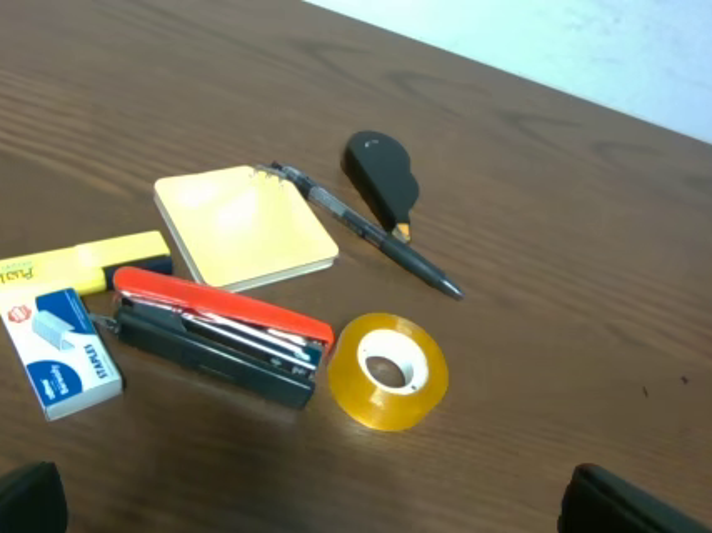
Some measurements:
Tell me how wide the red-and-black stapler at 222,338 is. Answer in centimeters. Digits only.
3.8
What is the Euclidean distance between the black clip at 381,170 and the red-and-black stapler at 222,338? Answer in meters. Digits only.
0.176
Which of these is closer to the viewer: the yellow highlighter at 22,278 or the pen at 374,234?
yellow highlighter
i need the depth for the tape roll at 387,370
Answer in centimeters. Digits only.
27.1
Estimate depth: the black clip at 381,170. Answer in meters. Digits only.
0.356
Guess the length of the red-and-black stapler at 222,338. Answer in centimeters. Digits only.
9.5
